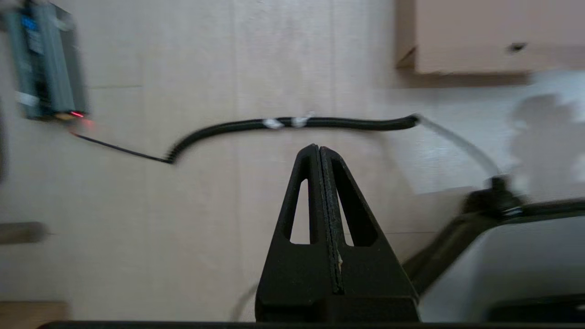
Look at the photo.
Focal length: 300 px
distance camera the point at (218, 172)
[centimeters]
66.4
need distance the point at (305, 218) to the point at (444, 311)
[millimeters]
321
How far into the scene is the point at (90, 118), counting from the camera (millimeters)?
676
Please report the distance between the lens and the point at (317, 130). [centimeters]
64.2
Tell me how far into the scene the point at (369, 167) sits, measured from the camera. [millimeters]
638
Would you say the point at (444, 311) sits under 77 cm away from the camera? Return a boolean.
true
